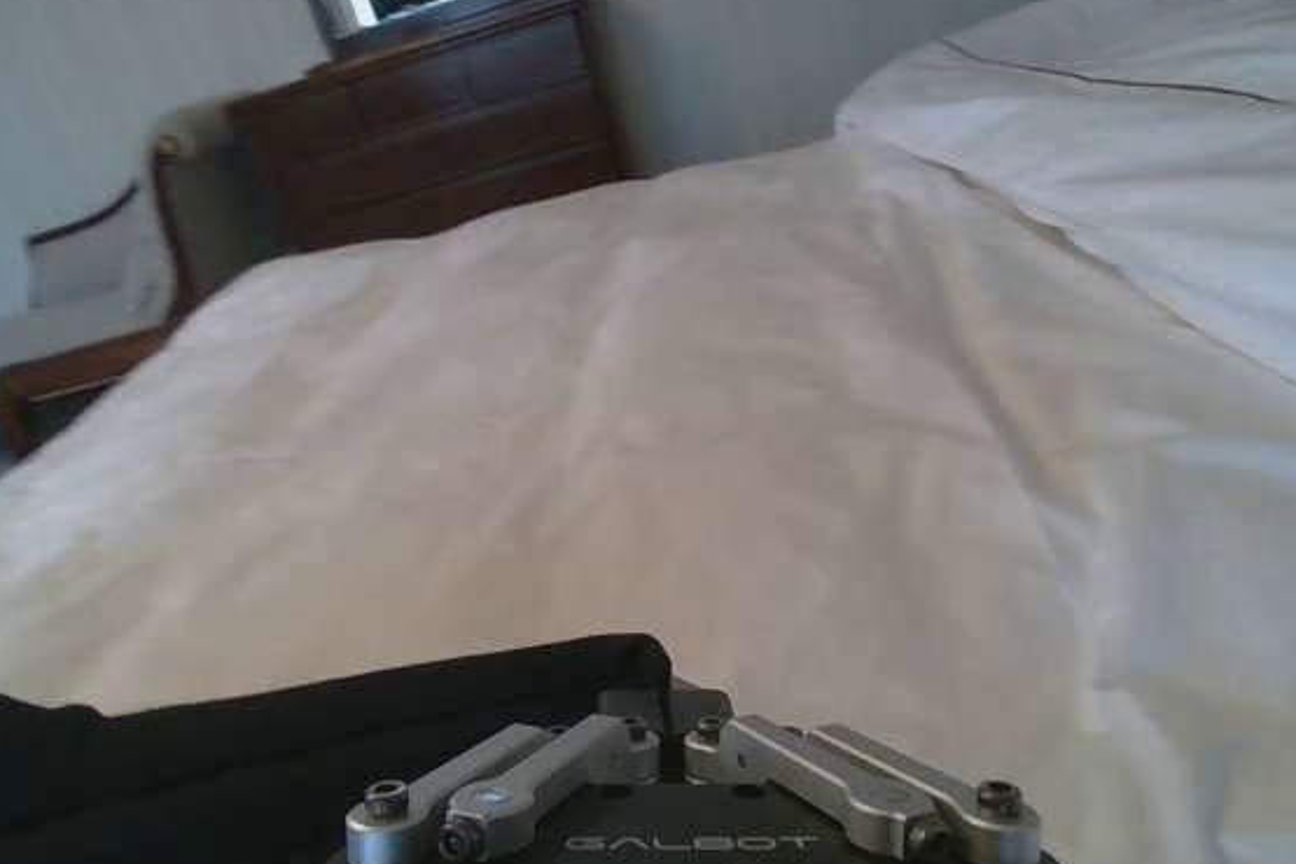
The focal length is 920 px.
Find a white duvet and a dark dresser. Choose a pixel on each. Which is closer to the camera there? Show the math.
White duvet: at (956, 416), depth ~ 52.6 cm
Dark dresser: at (456, 124), depth ~ 273.8 cm
Depths: 52.6 < 273.8
Closer: white duvet
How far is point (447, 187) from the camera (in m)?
2.831
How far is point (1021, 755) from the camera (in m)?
0.332
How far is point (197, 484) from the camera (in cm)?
73.4
